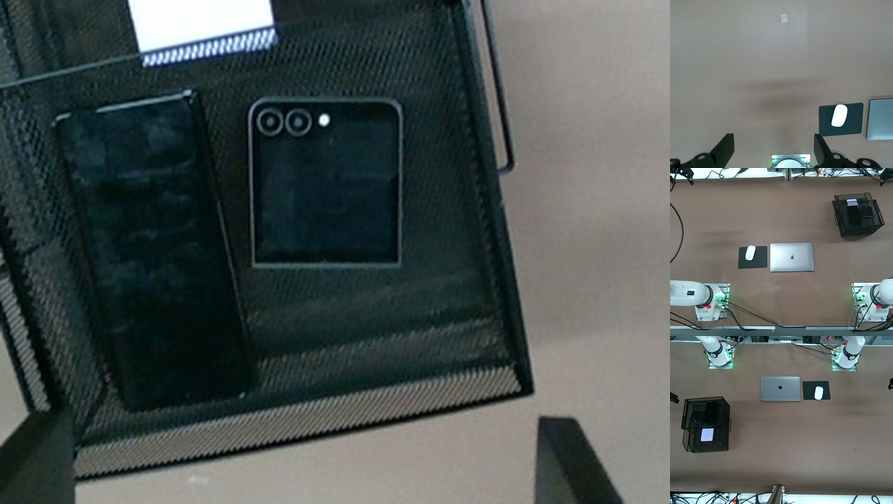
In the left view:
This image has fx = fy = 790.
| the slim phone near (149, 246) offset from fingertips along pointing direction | 217 millimeters |
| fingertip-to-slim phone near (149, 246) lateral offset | 90 millimeters left |
